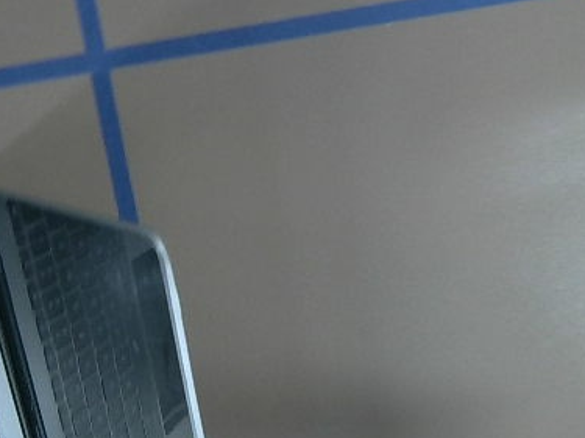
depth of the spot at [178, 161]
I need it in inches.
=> 15.0
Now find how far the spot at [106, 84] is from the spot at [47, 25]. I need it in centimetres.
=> 4.1
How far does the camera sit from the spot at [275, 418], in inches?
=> 16.6
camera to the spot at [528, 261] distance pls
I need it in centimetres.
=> 42.3
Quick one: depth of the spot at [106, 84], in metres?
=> 0.366
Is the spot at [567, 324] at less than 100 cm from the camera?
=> yep
